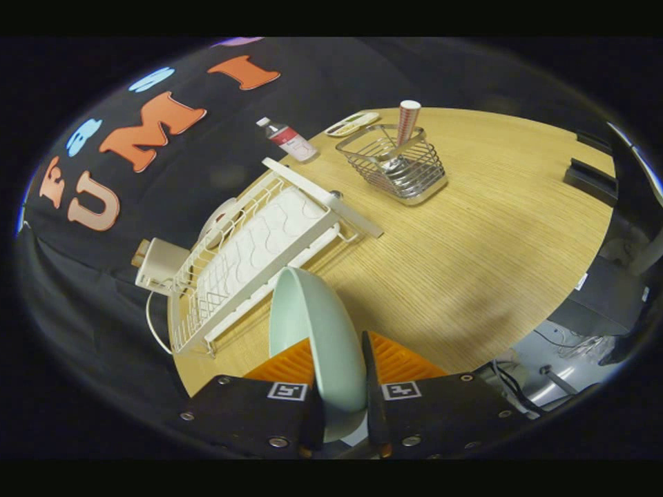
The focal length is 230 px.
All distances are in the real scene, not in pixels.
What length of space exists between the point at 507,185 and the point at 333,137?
0.48 meters

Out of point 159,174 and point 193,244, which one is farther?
point 193,244

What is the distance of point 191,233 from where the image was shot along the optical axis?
30.15 inches

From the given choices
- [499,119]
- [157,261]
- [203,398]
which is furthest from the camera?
[157,261]

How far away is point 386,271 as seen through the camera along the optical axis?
8.84 inches

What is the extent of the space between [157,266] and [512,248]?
2.339ft

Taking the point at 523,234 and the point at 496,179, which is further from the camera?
the point at 496,179

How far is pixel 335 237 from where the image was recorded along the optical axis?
0.29m

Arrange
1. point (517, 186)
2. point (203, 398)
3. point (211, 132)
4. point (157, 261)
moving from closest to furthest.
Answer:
1. point (203, 398)
2. point (517, 186)
3. point (157, 261)
4. point (211, 132)

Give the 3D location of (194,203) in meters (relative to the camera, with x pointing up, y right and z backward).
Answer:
(0.192, -0.494, -0.696)

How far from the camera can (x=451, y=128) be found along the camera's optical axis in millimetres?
279

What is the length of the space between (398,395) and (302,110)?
0.83 metres

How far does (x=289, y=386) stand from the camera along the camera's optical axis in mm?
71

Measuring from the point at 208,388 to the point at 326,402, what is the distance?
4.9cm

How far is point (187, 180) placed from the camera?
2.070ft

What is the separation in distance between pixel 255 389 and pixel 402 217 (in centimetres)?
23.8

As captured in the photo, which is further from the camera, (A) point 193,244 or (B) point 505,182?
(A) point 193,244

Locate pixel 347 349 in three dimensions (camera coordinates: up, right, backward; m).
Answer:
(-0.054, 0.007, -0.095)

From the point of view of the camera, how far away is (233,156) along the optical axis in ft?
2.13

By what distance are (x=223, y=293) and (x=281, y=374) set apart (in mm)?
347

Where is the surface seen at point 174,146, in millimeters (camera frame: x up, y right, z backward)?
(388, -514, -531)

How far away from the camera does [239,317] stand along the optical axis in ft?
1.09

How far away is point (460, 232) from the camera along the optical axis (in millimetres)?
193
